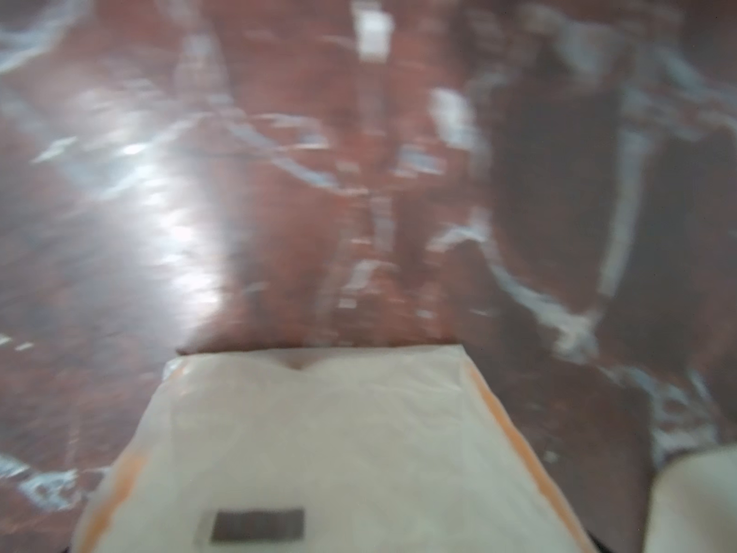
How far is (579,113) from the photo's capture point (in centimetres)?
8.1

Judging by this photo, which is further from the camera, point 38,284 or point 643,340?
point 643,340

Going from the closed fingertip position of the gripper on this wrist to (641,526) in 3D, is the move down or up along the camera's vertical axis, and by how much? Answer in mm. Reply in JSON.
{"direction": "down", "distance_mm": 52}

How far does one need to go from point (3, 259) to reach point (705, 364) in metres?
0.218

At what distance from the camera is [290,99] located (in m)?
0.071

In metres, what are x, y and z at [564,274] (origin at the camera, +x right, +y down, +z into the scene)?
(0.057, -0.001, 0.098)

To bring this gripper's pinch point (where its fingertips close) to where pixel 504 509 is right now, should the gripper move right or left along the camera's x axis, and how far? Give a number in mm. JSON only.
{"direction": "right", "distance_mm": 35}

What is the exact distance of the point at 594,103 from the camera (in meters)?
0.081

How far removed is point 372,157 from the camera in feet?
0.256

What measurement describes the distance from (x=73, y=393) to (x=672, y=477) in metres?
0.223

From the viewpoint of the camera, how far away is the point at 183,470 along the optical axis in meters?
0.057

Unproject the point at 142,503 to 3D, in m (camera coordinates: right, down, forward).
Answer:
(-0.041, 0.038, 0.053)

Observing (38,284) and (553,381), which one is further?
(553,381)

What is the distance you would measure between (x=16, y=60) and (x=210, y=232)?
5.2 cm

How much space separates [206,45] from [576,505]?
0.197m

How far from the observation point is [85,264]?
0.253 feet

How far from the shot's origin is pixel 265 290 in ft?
0.285

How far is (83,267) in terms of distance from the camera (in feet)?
0.254

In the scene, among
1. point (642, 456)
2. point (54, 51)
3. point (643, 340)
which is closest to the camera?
point (54, 51)

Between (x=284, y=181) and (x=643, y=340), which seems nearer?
(x=284, y=181)

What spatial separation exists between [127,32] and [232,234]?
0.150 feet

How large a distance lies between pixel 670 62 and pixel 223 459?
0.423 ft

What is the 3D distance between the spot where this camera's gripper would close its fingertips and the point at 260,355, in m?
0.036

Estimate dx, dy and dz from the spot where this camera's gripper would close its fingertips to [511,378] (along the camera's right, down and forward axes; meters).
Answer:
(0.057, -0.018, 0.015)

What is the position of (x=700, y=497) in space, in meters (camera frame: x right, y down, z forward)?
(0.126, 0.079, 0.135)

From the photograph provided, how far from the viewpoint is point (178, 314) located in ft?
0.282

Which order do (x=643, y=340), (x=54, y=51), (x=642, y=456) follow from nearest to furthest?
(x=54, y=51) → (x=643, y=340) → (x=642, y=456)
